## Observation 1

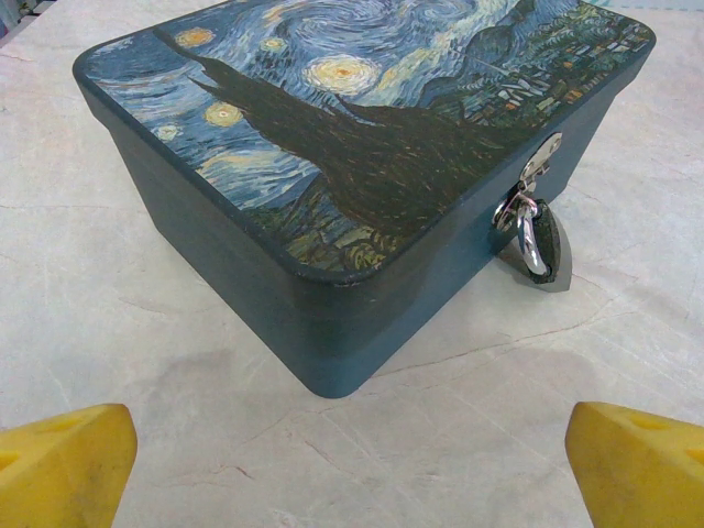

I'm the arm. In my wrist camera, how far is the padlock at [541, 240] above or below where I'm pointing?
1.4 centimetres up
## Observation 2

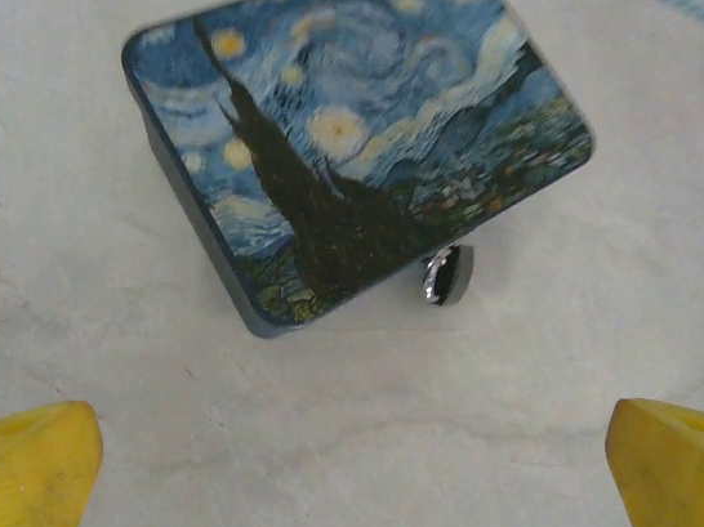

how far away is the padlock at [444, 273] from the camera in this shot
Around 24.0 centimetres
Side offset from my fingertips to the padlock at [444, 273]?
4.5 centimetres to the right
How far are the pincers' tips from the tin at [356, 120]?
Around 13.8 centimetres
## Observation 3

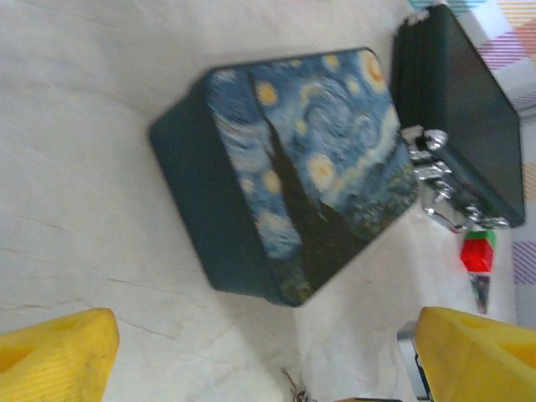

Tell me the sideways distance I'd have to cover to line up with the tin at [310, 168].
2.6 centimetres to the right
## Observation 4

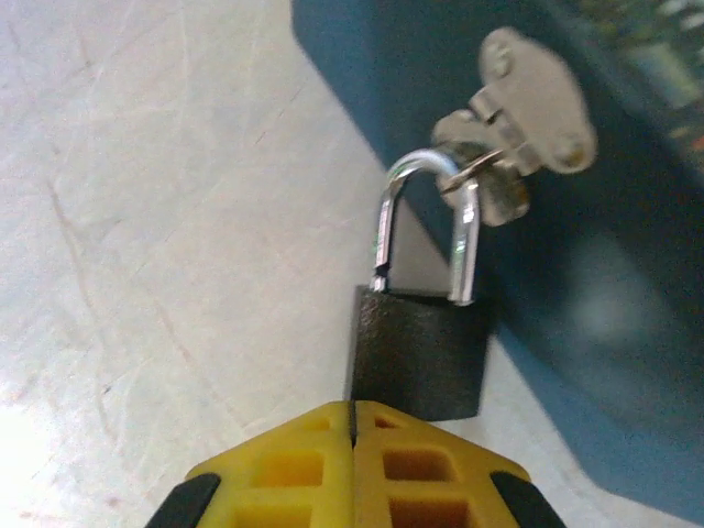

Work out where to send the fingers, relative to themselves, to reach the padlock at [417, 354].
1.4 centimetres to the right, 1.3 centimetres up, 0.9 centimetres forward
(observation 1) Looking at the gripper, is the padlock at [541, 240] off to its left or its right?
Right
